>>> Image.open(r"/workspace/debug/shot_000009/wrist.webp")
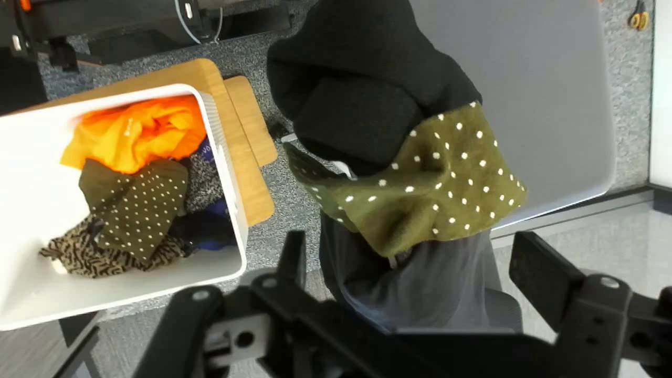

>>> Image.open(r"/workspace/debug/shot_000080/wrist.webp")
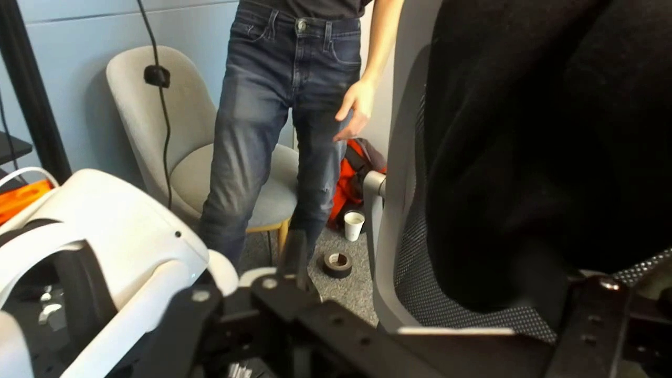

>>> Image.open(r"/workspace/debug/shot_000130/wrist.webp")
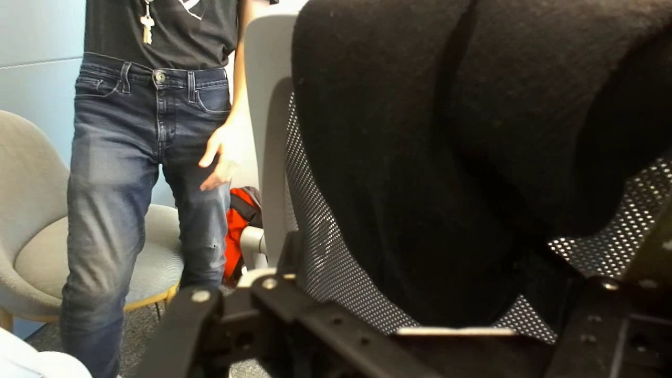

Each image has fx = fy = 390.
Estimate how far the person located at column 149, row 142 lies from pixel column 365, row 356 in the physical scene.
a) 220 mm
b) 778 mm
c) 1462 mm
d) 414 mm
b
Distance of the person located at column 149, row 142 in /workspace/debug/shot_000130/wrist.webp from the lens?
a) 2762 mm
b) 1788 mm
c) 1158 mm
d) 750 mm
d
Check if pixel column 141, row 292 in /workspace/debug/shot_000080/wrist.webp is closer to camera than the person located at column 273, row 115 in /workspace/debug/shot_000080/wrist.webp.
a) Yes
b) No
a
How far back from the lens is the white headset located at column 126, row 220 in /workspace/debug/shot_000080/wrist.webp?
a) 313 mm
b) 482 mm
a
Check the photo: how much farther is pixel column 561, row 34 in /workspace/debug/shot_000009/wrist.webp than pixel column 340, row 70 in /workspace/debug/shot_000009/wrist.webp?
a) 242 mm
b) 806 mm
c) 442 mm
c
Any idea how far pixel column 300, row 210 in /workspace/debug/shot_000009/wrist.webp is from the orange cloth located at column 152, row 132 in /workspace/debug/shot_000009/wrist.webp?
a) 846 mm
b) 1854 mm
a
